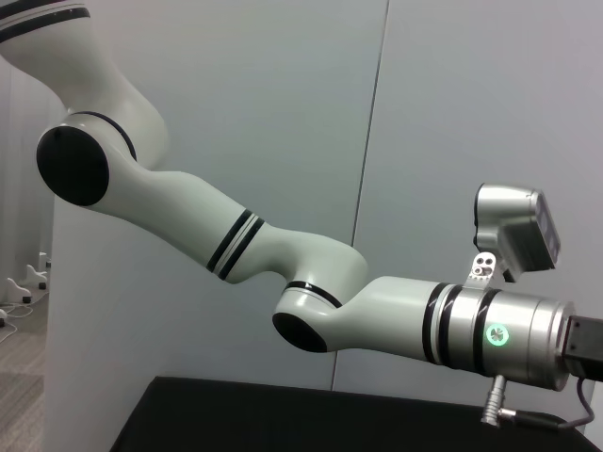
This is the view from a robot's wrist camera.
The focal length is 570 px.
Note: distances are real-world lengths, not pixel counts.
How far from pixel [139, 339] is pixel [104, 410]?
Just about 107 mm.
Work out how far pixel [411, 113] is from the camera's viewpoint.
Pixel [411, 113] sits about 727 mm away.
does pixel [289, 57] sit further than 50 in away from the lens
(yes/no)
No
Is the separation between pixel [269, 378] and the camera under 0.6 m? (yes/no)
No
